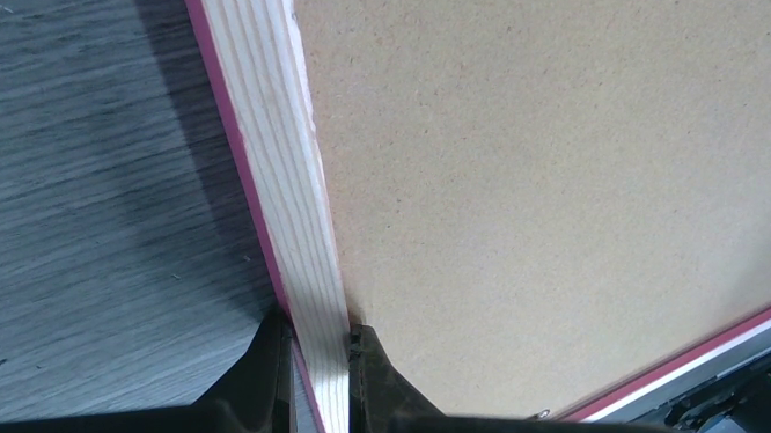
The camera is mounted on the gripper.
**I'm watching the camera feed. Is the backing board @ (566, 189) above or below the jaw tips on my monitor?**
Above.

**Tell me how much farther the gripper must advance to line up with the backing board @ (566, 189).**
Approx. 4.1 centimetres.

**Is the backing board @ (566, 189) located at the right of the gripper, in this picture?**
yes

